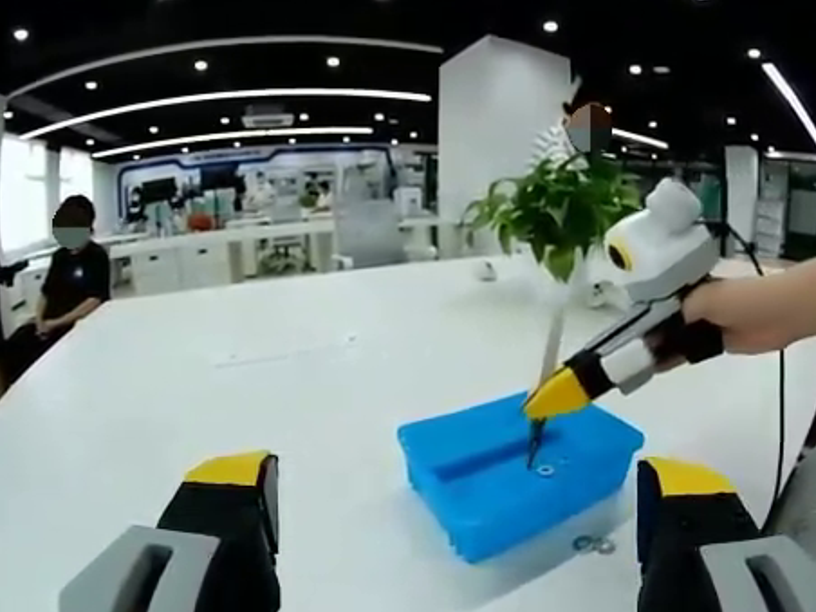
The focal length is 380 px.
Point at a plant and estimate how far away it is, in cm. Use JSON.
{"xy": [558, 208], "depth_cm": 69.5}
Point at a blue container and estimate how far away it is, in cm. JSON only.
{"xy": [466, 455], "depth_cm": 31.1}
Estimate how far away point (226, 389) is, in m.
0.416
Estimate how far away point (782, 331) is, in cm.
19.3
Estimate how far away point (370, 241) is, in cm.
219.8
